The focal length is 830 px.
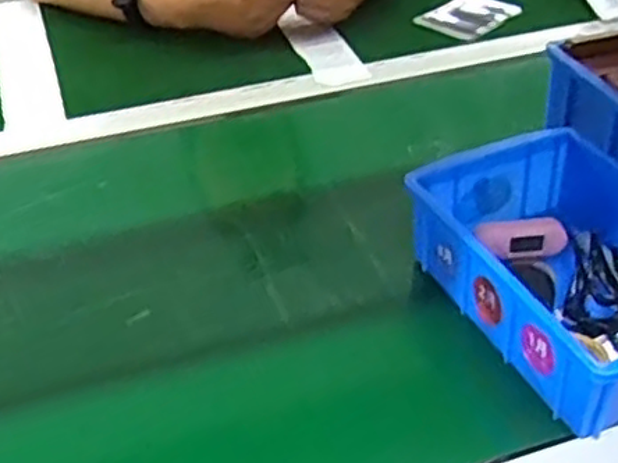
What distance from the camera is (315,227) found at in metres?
0.590

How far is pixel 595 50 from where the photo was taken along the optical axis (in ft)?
2.084

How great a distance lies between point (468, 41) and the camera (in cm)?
81.8

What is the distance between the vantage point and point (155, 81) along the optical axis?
788 millimetres

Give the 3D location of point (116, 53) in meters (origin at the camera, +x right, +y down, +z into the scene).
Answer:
(-0.186, -0.171, 0.828)

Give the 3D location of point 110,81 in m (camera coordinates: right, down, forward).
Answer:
(-0.182, -0.137, 0.787)

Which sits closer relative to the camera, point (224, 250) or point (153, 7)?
point (224, 250)

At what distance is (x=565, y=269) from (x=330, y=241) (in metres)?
0.159

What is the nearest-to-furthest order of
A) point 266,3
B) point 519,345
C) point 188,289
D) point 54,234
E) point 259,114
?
point 519,345, point 188,289, point 54,234, point 259,114, point 266,3

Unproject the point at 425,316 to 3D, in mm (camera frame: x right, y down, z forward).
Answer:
(77, 57, 547)

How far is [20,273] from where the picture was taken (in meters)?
0.568

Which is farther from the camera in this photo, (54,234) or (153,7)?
(153,7)

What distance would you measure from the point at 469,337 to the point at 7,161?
1.255 ft

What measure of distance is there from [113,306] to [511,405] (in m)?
0.264

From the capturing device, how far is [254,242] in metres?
0.578

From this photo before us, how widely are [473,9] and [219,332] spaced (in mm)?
491

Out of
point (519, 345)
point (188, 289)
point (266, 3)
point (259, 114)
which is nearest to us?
point (519, 345)

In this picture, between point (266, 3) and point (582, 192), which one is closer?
point (582, 192)

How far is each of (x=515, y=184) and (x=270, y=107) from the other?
24.1cm

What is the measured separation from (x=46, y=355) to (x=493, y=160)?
312mm

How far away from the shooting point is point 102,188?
649 mm

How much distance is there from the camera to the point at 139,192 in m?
0.649

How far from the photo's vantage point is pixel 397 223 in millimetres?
579
